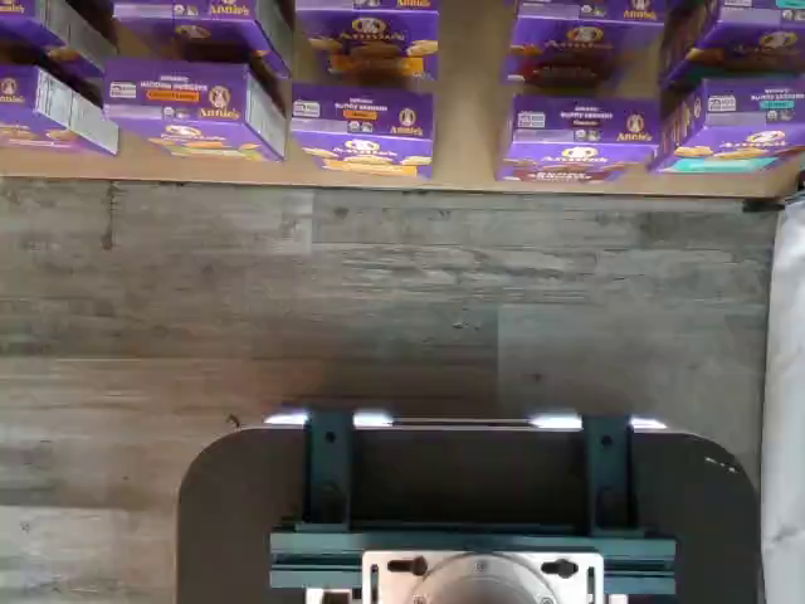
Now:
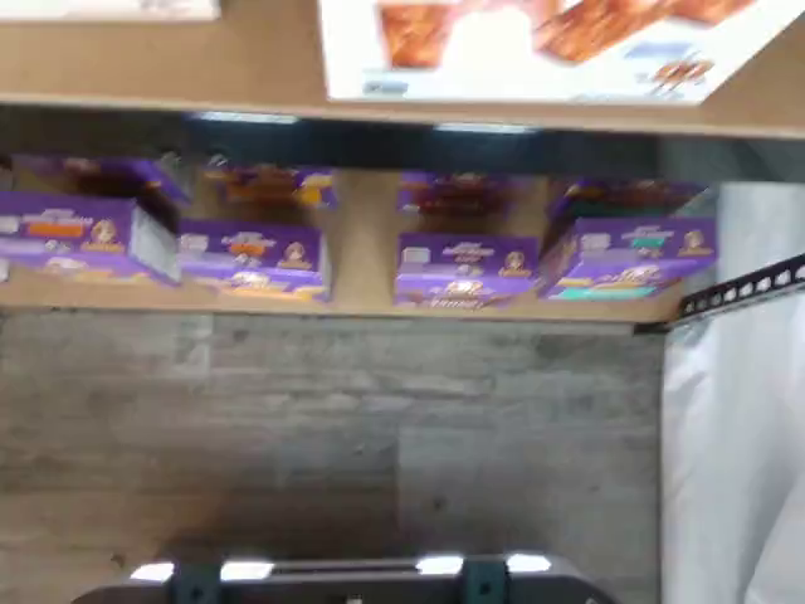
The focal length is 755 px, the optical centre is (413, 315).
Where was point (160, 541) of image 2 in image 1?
[270, 404]
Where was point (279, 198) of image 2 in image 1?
[382, 67]
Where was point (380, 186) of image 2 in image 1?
[484, 53]
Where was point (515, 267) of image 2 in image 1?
[635, 131]
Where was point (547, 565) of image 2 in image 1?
[662, 426]
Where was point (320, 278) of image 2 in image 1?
[429, 147]
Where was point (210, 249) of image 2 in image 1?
[323, 115]
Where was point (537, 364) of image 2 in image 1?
[641, 241]
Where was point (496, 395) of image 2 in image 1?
[597, 273]
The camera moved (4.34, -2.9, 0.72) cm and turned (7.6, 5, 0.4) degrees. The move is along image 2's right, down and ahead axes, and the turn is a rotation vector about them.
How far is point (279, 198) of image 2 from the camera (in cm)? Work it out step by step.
Match in image 1: (382, 67)
Lens distortion: small
Corrected for the turn = (382, 67) rotated by (-7.6, -5, -0.4) degrees = (316, 173)
Shift in x = 316 − 279 = 37 px
Pixels from centre = 316 − 413 = -97 px
Depth = (focal length × move right − pixels from centre × move ahead) ÷ shift = (755 × 4.34 − (-97) × 0.72) ÷ 37 = (3276.7 − (-69.84)) ÷ 37 = 3346.54 ÷ 37 = 90.4 cm
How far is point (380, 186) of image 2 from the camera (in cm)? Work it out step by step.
Match in image 1: (484, 53)
Lens distortion: small
Corrected for the turn = (484, 53) rotated by (-7.6, -5, -0.4) degrees = (415, 162)
Shift in x = 415 − 380 = 35 px
Pixels from centre = 415 − 413 = 2 px
Depth = (focal length × move right − pixels from centre × move ahead) ÷ shift = (755 × 4.34 − 2 × 0.72) ÷ 35 = (3276.7 − 1.44) ÷ 35 = 3275.26 ÷ 35 = 93.6 cm
